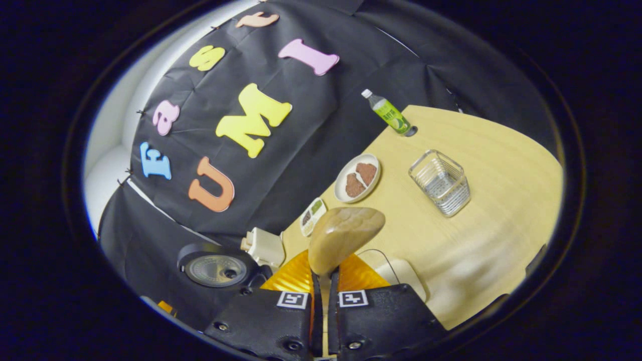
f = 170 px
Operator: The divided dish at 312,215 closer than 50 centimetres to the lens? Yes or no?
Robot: no
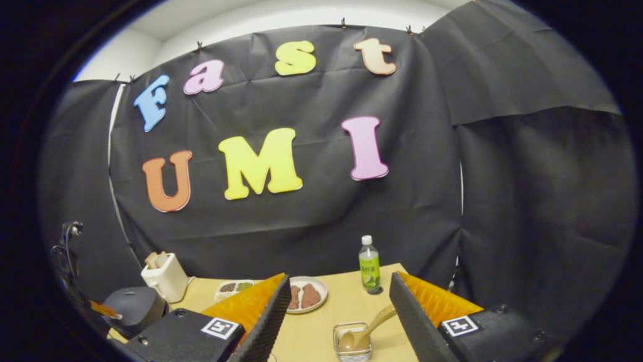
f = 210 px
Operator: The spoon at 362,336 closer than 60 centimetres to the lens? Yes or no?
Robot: yes
